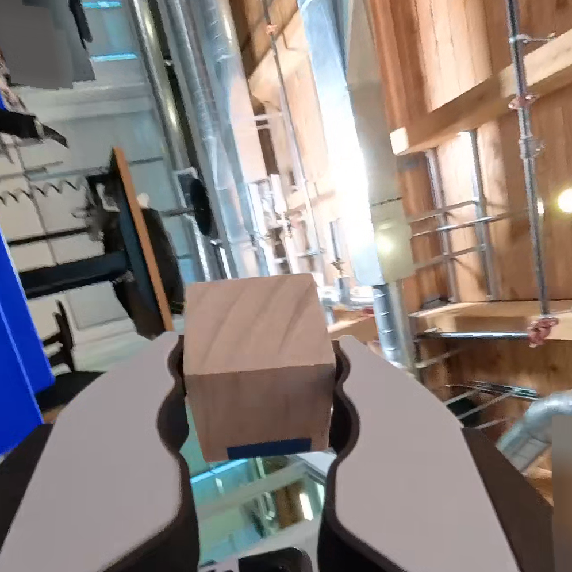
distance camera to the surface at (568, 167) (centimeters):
273
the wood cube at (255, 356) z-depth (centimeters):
11
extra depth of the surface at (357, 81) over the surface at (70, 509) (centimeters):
287
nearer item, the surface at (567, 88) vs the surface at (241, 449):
surface at (241, 449)
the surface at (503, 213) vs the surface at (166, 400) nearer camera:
surface at (166, 400)
